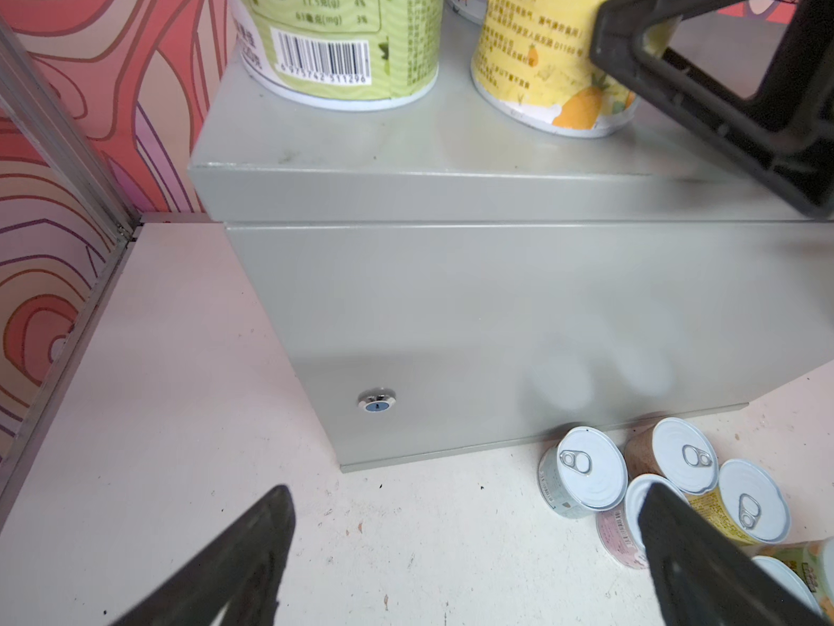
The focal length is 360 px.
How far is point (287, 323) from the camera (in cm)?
16.4
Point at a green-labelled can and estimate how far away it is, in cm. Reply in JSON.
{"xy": [338, 50], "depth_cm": 11.1}
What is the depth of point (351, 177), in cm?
11.0
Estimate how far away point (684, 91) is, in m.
0.105
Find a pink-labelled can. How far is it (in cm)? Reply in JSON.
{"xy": [620, 536], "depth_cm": 35.0}
